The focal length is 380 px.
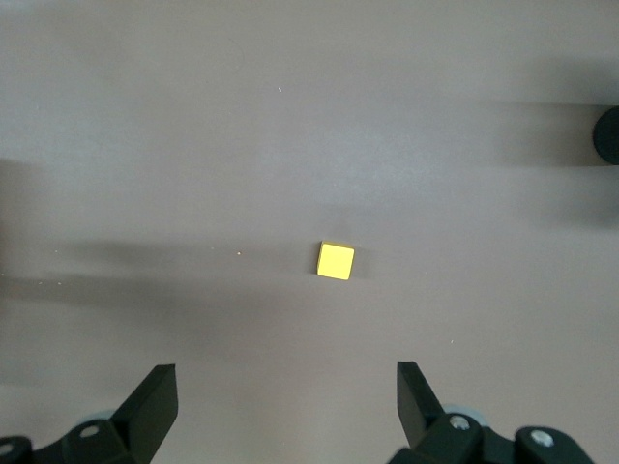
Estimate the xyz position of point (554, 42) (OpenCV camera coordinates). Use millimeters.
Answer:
(381, -301, 581)

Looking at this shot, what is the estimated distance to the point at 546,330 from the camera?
63.5cm

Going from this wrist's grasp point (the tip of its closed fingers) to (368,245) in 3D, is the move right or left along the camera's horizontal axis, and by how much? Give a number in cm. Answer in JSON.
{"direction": "right", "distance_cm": 10.6}

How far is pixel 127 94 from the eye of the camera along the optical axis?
1.970 ft

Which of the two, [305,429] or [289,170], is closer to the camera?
[289,170]

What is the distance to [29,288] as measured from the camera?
2.101 ft

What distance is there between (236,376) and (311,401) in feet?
0.46

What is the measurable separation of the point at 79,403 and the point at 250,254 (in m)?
0.41

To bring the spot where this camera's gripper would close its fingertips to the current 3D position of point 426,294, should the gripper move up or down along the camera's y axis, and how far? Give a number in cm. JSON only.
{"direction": "down", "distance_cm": 4.3}

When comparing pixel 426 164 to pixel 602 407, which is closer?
pixel 426 164

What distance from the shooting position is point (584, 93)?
1.933ft

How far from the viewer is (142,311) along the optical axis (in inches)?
25.29

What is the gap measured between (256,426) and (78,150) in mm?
563

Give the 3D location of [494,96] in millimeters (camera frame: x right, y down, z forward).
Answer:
(291, -219, 592)

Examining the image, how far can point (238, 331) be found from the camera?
644 millimetres

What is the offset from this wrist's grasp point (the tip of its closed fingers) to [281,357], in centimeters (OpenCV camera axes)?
(-4.1, 15.5, 48.4)

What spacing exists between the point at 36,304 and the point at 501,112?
33.31 inches

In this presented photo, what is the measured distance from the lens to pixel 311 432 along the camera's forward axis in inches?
26.11

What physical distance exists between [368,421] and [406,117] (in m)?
0.53

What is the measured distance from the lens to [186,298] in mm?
638

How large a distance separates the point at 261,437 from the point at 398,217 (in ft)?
1.50

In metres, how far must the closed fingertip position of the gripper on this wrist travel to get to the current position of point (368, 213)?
0.47

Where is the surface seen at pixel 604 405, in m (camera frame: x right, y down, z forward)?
(0.512, 0.301, 0.649)

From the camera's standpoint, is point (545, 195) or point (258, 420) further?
point (258, 420)

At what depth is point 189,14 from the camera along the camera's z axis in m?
0.58
